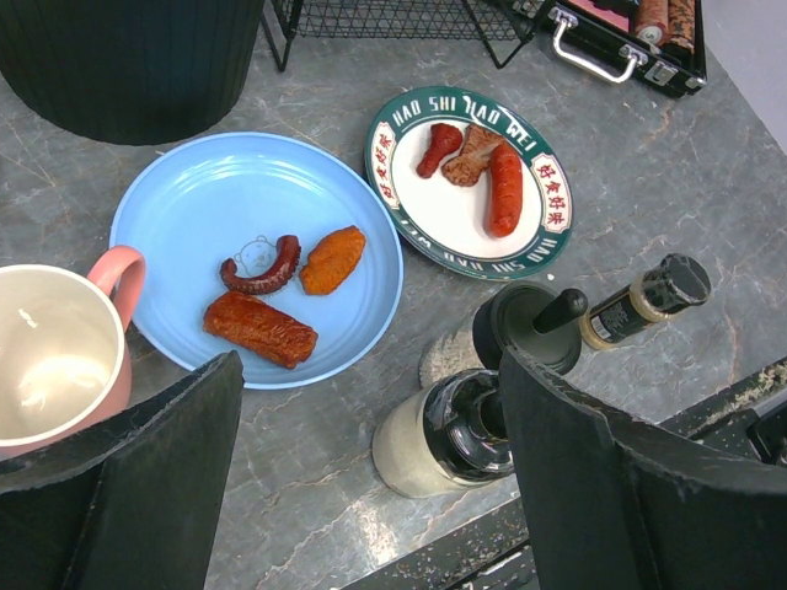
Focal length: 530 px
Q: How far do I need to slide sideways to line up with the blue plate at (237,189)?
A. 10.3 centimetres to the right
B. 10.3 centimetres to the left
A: B. 10.3 centimetres to the left
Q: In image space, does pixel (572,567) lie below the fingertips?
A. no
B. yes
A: B. yes
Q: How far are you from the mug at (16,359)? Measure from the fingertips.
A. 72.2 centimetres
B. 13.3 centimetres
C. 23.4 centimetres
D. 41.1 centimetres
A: C. 23.4 centimetres
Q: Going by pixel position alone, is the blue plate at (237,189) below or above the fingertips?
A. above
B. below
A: A. above
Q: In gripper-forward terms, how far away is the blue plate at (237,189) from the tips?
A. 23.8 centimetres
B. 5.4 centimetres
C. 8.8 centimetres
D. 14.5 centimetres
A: A. 23.8 centimetres
